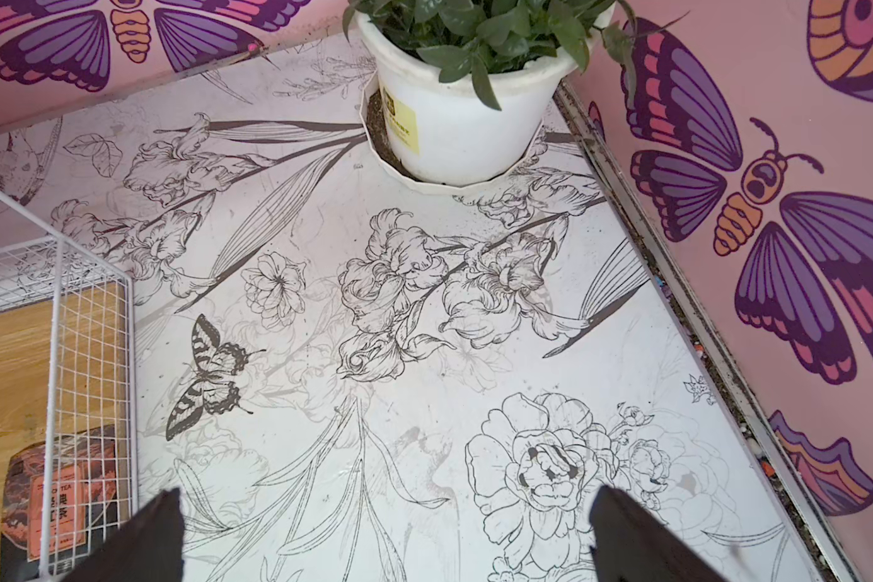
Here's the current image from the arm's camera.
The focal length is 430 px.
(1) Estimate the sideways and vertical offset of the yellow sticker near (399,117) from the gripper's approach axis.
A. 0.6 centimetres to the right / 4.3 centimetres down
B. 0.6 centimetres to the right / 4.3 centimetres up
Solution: B.
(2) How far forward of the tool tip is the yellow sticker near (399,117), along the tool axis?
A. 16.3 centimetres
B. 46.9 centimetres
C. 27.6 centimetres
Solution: C.
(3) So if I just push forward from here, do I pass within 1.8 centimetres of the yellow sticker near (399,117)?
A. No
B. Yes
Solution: A.
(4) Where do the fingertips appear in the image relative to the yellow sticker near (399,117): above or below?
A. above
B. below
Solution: B.
